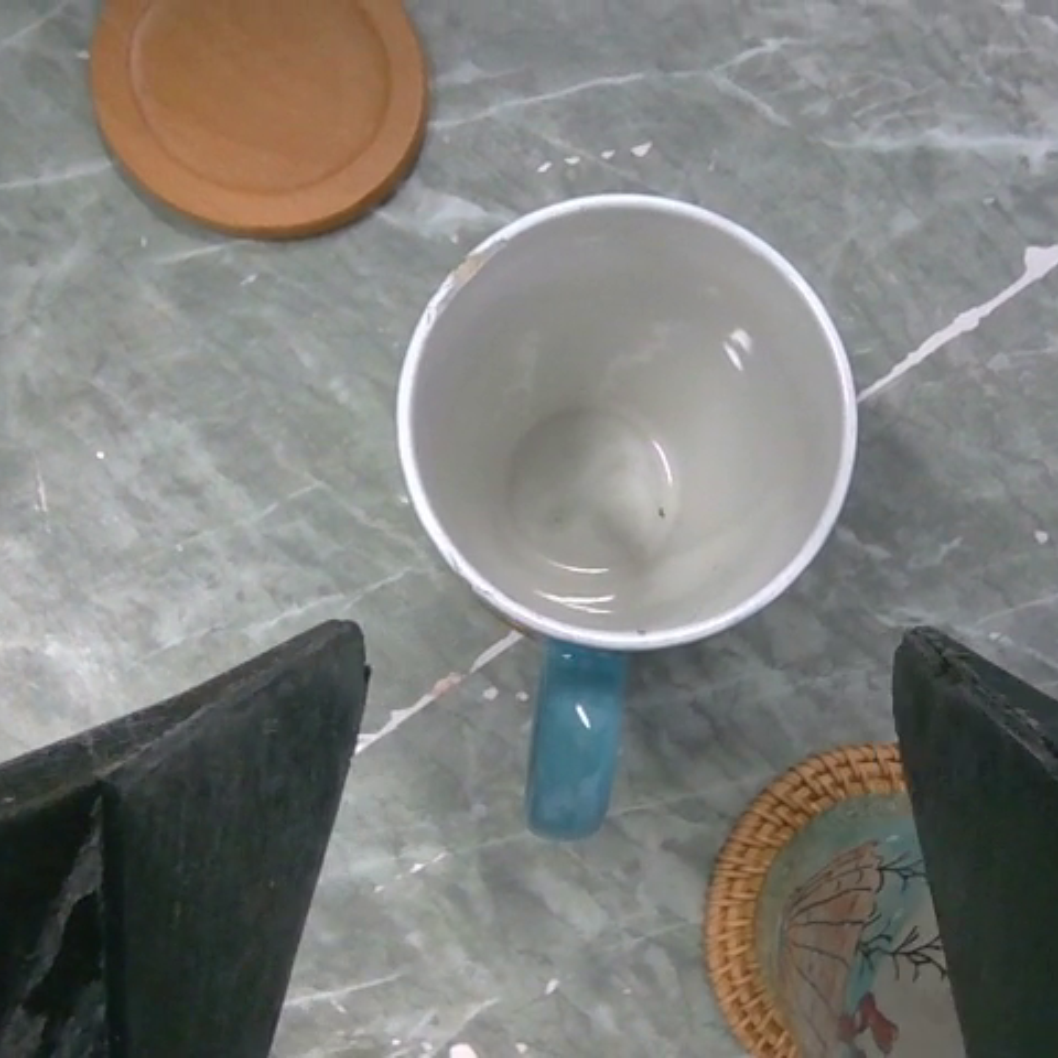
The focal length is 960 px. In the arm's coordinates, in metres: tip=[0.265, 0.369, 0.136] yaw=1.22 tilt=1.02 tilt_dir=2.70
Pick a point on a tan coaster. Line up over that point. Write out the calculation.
Tan coaster: at (254, 93)
Spot straight below the gripper: (618, 646)
Gap right in the image ~ -0.094 m
Gap up in the image ~ 0.153 m
Image right, in the arm's axes = (cos(yaw), sin(yaw)) = (cos(1.22), sin(1.22)) = (0.344, 0.939)
Image up, in the arm's axes = (-sin(yaw), cos(yaw)) = (-0.939, 0.344)
Move = gap right * image right + gap up * image up = -0.094 * (0.344, 0.939) + 0.153 * (-0.939, 0.344) = (-0.176, -0.036) m
Goal = tip + move = (0.265, 0.369) + (-0.176, -0.036) = (0.089, 0.333) m
Distance to move = sqrt((-0.176)**2 + (-0.036)**2) = 0.180 m
Lined up before the move (within 0.02 m)? 0.180 >= 0.02, so no
